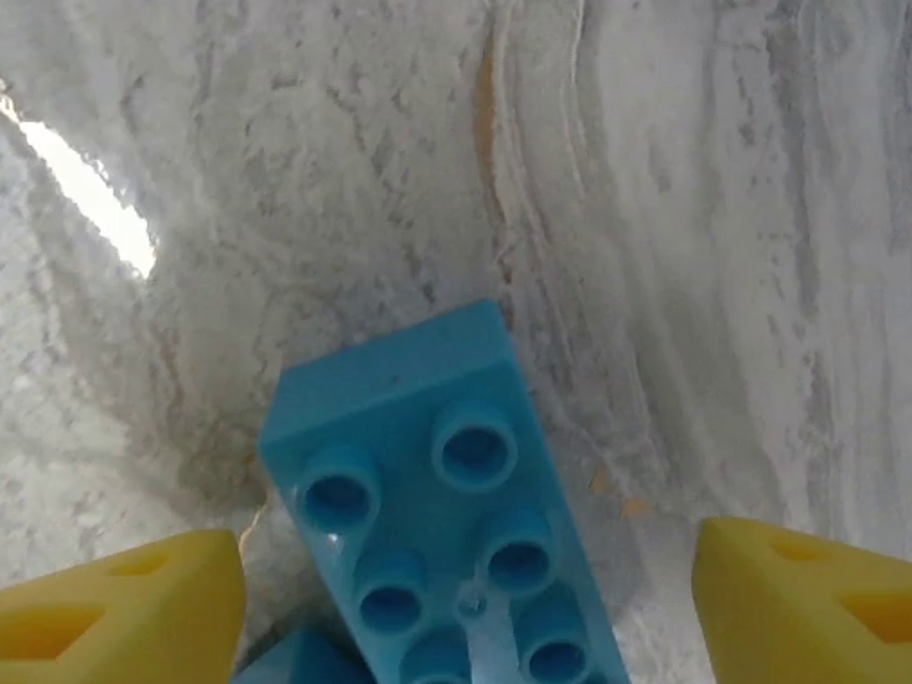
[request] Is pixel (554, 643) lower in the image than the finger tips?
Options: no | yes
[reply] yes
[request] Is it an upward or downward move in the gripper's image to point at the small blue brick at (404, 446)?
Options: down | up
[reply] up
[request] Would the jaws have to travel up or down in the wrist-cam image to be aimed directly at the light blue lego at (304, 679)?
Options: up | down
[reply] down
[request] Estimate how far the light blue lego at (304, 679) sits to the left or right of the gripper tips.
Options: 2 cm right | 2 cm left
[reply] 2 cm left
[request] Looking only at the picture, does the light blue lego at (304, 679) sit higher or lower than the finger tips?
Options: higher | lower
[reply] lower
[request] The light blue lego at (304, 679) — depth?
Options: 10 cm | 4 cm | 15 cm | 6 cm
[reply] 10 cm
